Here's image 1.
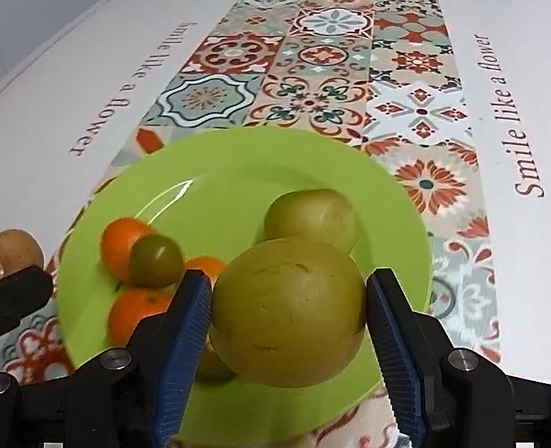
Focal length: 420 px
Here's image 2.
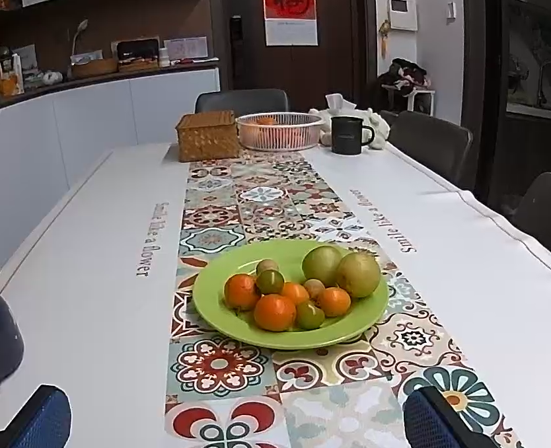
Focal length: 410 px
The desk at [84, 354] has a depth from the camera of 37.2 centimetres.
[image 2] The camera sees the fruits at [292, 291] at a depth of 42.0 centimetres.
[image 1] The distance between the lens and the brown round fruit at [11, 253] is 15.0 centimetres.
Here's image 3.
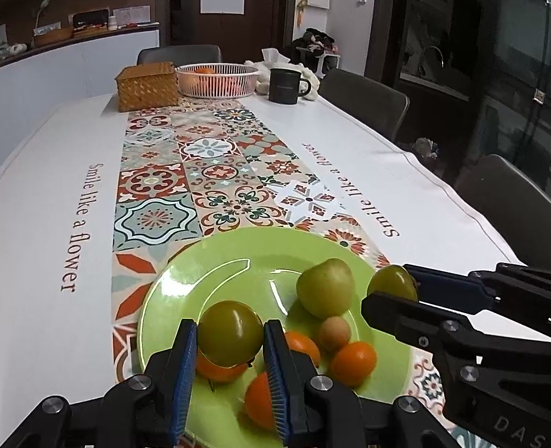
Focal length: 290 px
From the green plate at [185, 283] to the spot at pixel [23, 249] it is 22.3 centimetres.
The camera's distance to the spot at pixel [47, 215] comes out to 30.6 centimetres.
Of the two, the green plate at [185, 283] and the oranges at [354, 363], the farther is the green plate.
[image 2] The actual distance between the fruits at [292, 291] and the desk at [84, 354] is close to 23.0 centimetres.
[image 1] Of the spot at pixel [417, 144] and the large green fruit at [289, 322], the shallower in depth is the large green fruit at [289, 322].
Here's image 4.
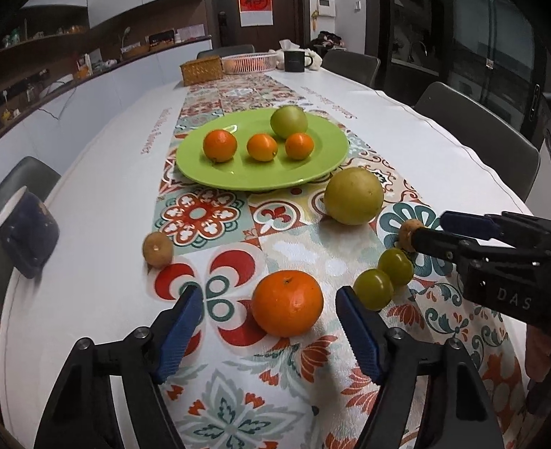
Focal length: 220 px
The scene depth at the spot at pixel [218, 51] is 102.8 centimetres.
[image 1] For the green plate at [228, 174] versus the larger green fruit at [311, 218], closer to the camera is the larger green fruit.
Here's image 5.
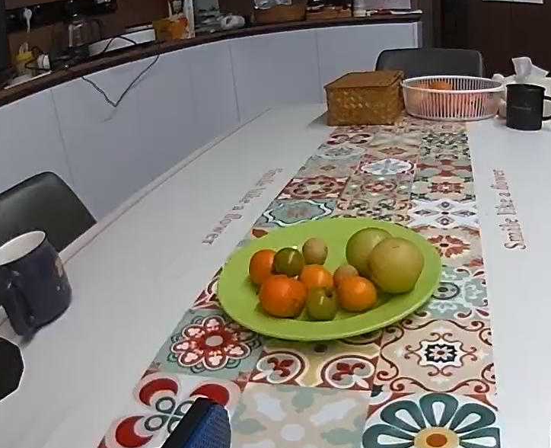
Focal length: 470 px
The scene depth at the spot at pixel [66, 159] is 129.2 centimetres.
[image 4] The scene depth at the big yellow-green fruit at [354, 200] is 16.1 centimetres.
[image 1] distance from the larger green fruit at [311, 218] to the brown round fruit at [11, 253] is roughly 14.3 centimetres
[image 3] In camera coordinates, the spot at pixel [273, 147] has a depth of 52.0 centimetres.
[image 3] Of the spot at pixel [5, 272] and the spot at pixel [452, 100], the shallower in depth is the spot at pixel [5, 272].
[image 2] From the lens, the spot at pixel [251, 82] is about 249.4 centimetres away.
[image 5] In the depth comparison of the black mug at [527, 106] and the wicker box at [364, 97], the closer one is the black mug.
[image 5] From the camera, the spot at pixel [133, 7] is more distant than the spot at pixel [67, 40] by 39.7 centimetres.
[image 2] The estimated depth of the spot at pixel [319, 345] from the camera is 36.0 centimetres.
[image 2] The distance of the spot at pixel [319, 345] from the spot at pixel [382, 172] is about 65.5 centimetres.
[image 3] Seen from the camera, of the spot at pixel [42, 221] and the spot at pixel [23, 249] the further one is the spot at pixel [42, 221].
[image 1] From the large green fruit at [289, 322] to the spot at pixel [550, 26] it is 59.2 centimetres.
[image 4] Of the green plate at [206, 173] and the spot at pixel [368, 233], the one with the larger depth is the green plate at [206, 173].
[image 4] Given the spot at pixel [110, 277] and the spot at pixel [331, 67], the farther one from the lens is the spot at pixel [331, 67].
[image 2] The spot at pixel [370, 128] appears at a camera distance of 109.0 centimetres.
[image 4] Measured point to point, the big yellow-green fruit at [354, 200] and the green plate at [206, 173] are 15.2 centimetres apart.
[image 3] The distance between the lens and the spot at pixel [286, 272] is 27.5 centimetres.
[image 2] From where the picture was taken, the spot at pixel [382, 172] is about 93.4 centimetres away.
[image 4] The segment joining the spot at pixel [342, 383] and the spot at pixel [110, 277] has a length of 20.4 centimetres.
